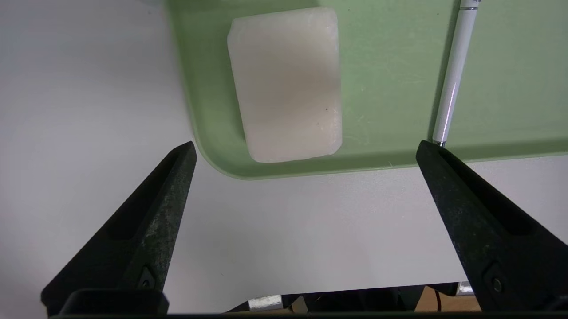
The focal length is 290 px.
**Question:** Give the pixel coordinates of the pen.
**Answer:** 450,88

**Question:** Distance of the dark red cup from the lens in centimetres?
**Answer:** This image doesn't seem to have a dark red cup in it.

